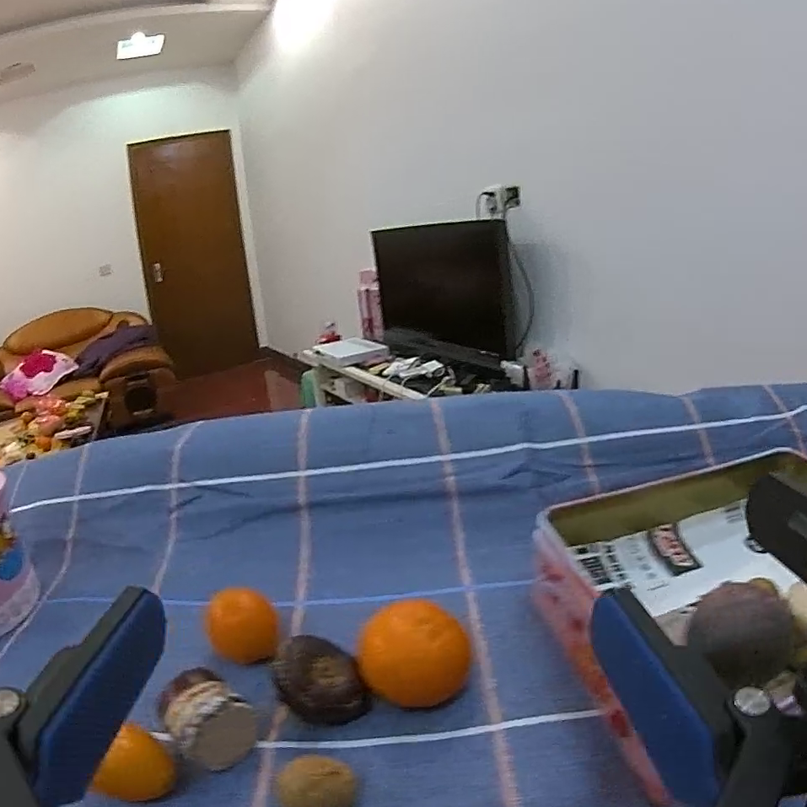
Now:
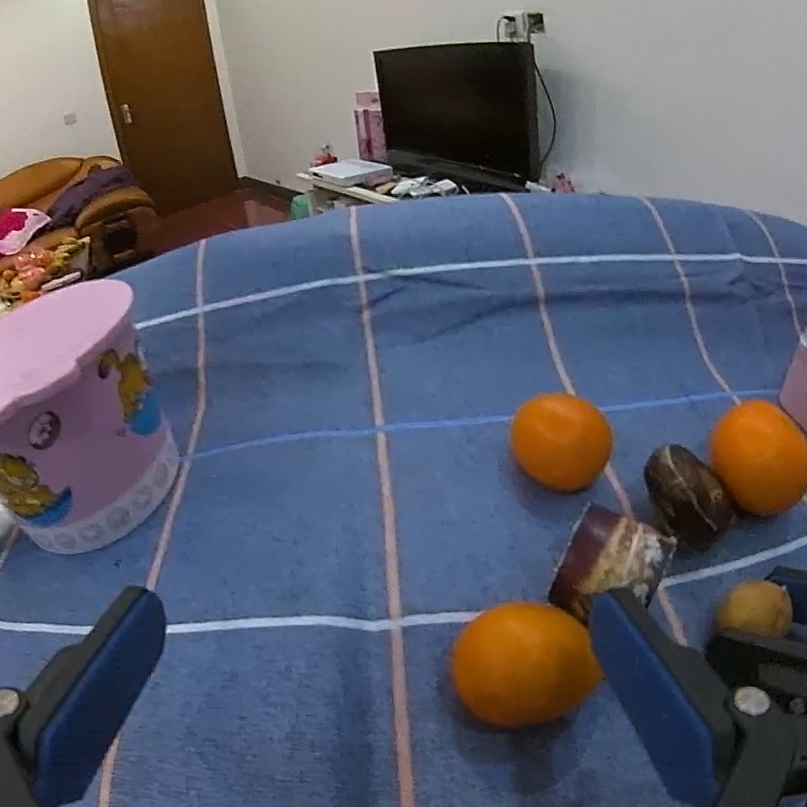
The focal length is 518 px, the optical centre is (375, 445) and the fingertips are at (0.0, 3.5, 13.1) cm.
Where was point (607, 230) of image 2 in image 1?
[382, 438]
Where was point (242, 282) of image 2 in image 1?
[104, 481]
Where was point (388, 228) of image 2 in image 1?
[203, 446]
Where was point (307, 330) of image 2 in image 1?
[135, 522]
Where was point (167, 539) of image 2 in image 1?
[6, 649]
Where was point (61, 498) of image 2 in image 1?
out of view
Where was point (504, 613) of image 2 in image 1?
[123, 731]
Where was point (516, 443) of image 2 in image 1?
[207, 620]
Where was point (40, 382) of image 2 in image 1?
out of view
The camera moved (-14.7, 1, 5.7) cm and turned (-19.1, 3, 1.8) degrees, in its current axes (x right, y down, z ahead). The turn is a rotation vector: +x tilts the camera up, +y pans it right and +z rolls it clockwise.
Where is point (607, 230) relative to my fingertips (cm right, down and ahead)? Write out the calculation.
Same point in image 1: (382, 438)
Lens distortion: too large to triangulate
Estimated depth ≈ 25.4 cm
Right of the camera ≈ 13.2 cm
Down from the camera ≈ -12.2 cm
Offset = (right, down, depth) - fingertips = (13.2, -12.2, 25.4) - (0.0, 3.5, 13.1) = (13.2, -15.7, 12.3) cm
Between the fingers? no
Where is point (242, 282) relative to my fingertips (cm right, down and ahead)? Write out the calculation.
Same point in image 1: (104, 481)
Lens distortion: too large to triangulate
Estimated depth ≈ 26.6 cm
Right of the camera ≈ -7.3 cm
Down from the camera ≈ -8.9 cm
Offset = (right, down, depth) - fingertips = (-7.3, -8.9, 26.6) - (0.0, 3.5, 13.1) = (-7.3, -12.4, 13.5) cm
Between the fingers? no
